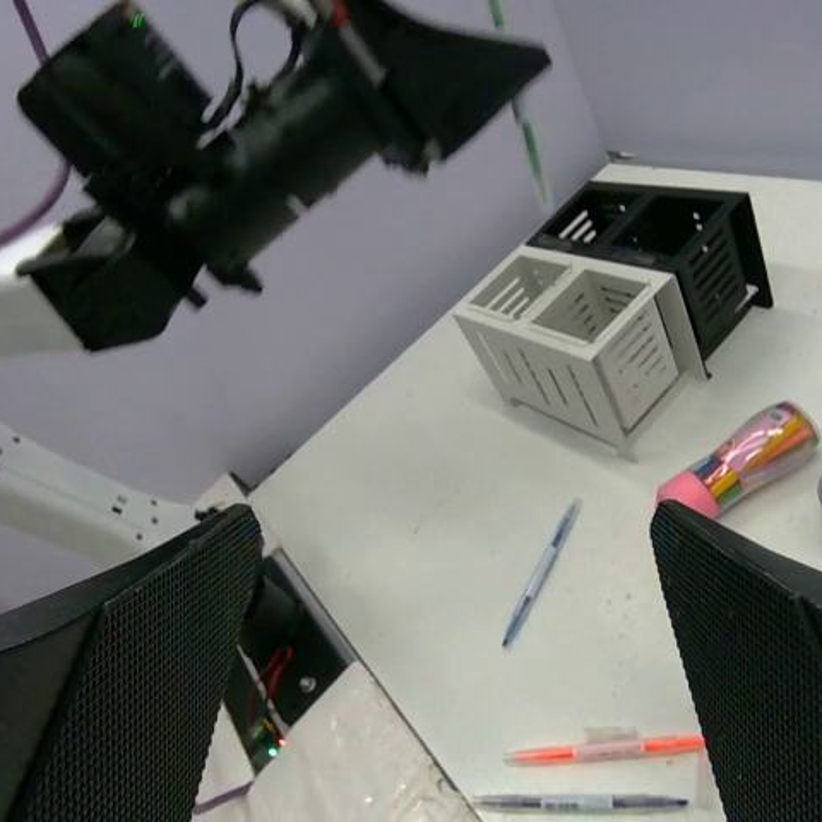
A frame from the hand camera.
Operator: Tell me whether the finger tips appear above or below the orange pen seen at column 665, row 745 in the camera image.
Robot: above
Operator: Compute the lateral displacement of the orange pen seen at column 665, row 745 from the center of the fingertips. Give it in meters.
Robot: right: 0.132 metres
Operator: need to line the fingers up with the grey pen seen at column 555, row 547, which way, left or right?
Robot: right
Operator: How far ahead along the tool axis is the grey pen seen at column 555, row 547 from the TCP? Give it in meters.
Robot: 0.204 metres
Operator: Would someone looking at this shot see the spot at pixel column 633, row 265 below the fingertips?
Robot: no
